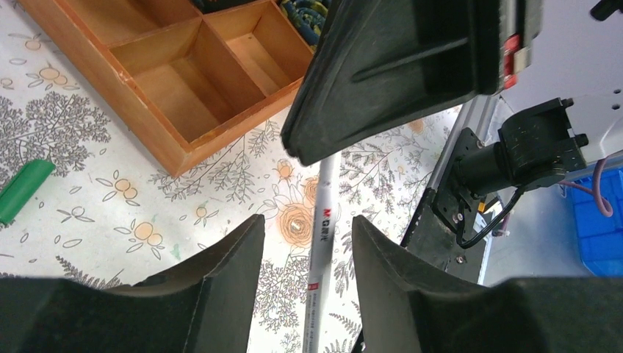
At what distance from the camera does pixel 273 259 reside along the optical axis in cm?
27.0

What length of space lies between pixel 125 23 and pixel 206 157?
0.443 feet

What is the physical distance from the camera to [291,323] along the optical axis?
0.26m

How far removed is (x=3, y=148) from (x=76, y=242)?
74mm

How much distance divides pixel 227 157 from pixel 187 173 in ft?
0.12

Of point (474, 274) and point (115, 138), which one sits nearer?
point (115, 138)

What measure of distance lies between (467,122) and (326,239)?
0.50 m

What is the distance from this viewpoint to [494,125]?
59.7cm

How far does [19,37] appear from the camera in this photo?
0.22m

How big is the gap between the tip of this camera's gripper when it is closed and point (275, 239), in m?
0.14

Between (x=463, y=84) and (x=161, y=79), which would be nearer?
(x=463, y=84)

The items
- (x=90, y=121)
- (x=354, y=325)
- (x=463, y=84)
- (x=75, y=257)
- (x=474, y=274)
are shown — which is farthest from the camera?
(x=474, y=274)

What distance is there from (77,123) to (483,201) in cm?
50.6

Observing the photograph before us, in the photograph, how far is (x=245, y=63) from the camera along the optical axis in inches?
12.72

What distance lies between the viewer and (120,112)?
23.5 cm

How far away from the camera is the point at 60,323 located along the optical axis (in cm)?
3.3

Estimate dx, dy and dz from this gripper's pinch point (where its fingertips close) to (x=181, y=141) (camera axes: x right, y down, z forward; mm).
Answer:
(-86, -45, 63)

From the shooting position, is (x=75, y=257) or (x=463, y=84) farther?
(x=75, y=257)

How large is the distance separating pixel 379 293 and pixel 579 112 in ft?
1.23

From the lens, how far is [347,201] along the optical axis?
0.34m

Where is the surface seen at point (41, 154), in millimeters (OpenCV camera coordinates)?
(-180, -16, 207)

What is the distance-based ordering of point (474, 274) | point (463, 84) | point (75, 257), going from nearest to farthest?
1. point (463, 84)
2. point (75, 257)
3. point (474, 274)

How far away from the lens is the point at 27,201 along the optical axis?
0.625 feet

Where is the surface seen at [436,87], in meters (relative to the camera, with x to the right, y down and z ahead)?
(0.053, -0.039, 0.135)

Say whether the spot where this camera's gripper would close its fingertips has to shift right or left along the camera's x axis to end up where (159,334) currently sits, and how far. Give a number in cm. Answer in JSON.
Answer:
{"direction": "left", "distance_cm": 2.3}

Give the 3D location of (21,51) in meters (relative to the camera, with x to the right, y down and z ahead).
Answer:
(-0.206, -0.090, 0.221)

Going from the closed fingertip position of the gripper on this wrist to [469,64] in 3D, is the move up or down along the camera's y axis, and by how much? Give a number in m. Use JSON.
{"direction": "up", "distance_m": 0.065}
